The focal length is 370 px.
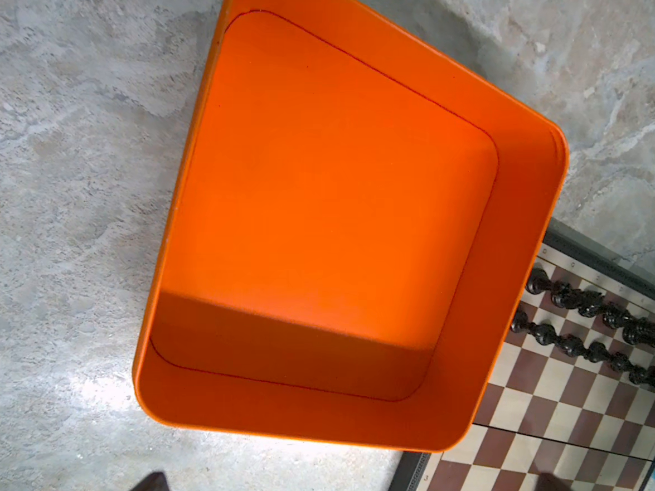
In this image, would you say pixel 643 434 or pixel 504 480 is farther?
pixel 643 434

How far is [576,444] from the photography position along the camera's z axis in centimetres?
30.6

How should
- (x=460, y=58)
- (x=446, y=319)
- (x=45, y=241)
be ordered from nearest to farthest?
1. (x=45, y=241)
2. (x=460, y=58)
3. (x=446, y=319)

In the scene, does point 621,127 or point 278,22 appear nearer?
point 278,22

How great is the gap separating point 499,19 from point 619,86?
0.382 feet

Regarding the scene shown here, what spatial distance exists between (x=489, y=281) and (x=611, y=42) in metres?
0.189

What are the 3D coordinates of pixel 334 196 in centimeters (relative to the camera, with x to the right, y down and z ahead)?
(0.5, -2.6, 22.5)

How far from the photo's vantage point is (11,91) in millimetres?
180

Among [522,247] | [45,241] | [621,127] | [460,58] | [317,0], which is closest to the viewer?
[317,0]

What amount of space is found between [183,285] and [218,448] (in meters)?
0.102

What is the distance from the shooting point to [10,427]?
0.199 m

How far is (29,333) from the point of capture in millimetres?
195

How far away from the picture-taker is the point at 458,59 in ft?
0.777

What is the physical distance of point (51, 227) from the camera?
0.627 feet

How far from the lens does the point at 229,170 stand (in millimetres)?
206

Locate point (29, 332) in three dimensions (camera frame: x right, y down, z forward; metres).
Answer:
(-0.148, 0.042, 0.195)

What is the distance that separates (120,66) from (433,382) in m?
0.249

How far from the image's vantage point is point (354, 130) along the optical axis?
0.222 m

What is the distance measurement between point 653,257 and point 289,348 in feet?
1.083

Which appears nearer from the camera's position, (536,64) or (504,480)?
(536,64)

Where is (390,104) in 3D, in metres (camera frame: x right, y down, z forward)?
(0.038, -0.076, 0.226)

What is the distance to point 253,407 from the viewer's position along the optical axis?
19.6 centimetres

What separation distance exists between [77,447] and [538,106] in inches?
13.66
